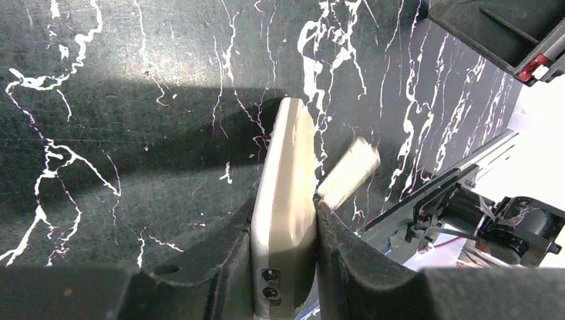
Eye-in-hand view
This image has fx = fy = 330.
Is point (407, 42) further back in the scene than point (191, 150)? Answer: Yes.
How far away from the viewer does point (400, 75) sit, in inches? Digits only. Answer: 11.6
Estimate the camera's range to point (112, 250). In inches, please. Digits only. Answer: 6.9
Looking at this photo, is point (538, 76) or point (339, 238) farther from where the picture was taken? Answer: point (538, 76)
